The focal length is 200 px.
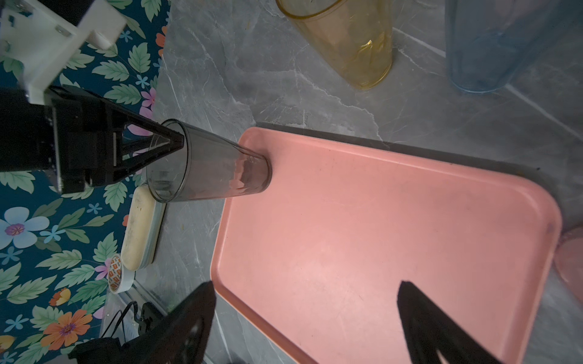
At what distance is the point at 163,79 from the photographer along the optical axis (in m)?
0.523

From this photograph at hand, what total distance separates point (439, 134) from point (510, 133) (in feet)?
0.180

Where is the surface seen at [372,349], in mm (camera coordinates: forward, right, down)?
(230, 80, 181)

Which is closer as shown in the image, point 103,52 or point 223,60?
point 223,60

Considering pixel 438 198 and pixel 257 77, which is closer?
pixel 438 198

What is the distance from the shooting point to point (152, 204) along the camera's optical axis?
43.8 centimetres

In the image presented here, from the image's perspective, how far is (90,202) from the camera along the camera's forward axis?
20.51 inches

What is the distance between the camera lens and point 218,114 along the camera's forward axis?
0.402 meters

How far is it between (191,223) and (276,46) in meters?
0.355

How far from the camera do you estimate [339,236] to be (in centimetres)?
25.9

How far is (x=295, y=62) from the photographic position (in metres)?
0.317

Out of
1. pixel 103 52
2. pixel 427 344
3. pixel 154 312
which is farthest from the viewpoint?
pixel 103 52

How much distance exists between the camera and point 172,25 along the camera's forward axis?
519 mm

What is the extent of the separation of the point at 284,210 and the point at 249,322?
0.181m

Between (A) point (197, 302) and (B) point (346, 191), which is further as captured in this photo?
(B) point (346, 191)

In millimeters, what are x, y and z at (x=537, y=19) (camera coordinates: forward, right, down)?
(103, 120, -75)

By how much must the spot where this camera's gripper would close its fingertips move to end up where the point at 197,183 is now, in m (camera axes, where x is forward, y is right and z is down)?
(0.115, -0.107, -0.045)

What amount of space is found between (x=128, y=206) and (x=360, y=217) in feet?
2.185

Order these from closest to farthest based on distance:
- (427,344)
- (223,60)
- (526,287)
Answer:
(427,344), (526,287), (223,60)

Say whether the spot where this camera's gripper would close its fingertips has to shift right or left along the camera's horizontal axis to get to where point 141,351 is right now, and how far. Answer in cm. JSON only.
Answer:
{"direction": "left", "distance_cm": 5.3}

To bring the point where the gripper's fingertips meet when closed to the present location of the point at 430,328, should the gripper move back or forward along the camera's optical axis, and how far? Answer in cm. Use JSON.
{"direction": "back", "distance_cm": 2.5}

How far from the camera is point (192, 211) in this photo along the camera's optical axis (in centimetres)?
42.0

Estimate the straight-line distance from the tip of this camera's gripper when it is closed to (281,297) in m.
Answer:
0.230

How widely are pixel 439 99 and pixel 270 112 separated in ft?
0.753

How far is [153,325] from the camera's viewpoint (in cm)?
43.9

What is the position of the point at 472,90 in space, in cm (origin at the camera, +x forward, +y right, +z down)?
(19.8, 16.6, -7.9)

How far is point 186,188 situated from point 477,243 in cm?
28.4
